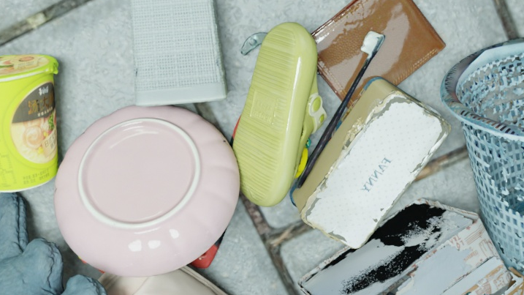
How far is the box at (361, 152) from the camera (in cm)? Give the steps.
Edge pixels: (414, 98), (323, 233)
True size across the line of sight ≈ 17.1 cm
Size in pixels = √((414 − 323)² + (233 − 98)²) = 163 px
Focal length ≈ 670 px
Distance = focal length × true size / size in pixels = 670 × 17.1 / 163 = 70.3 cm
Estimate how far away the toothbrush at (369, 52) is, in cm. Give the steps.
Edge pixels: (374, 31), (302, 184)
True size across the line of sight ≈ 17.5 cm
Size in pixels = √((374 − 302)² + (184 − 31)²) = 169 px
Distance = focal length × true size / size in pixels = 670 × 17.5 / 169 = 69.4 cm
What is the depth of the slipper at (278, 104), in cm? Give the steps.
Edge pixels: (307, 29), (253, 203)
True size across the line of sight ≈ 18.4 cm
Size in pixels = √((307 − 253)² + (203 − 29)²) = 182 px
Distance = focal length × true size / size in pixels = 670 × 18.4 / 182 = 67.7 cm
